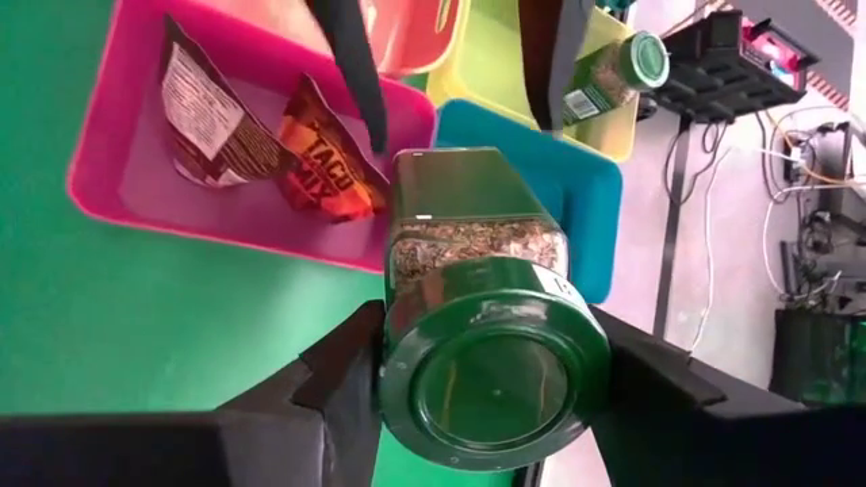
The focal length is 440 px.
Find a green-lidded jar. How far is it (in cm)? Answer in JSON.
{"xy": [624, 69], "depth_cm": 34.0}
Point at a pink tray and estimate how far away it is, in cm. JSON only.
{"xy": [127, 188], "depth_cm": 27.0}
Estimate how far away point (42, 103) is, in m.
0.255
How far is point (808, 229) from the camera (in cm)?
241.1
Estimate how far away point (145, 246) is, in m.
0.276
